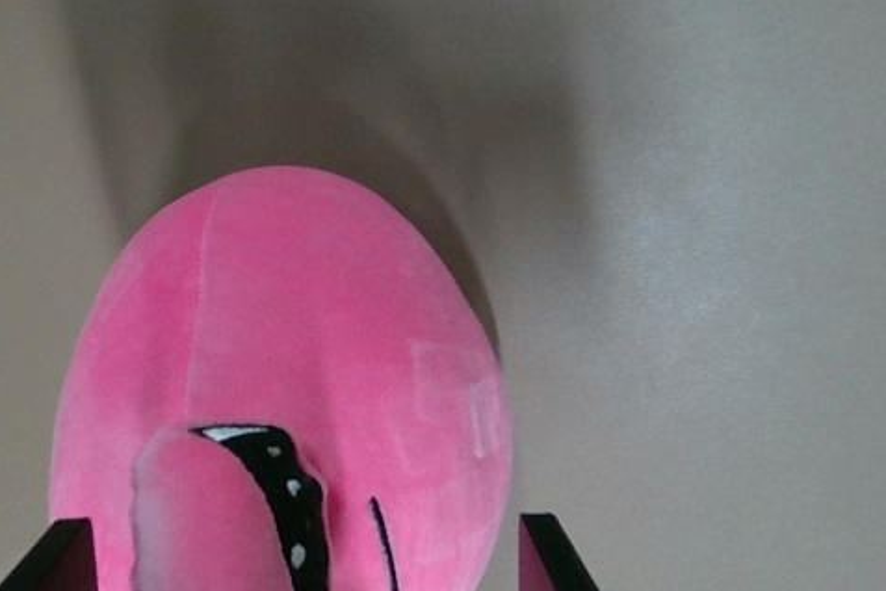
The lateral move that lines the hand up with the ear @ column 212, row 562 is 1.5 centimeters left.
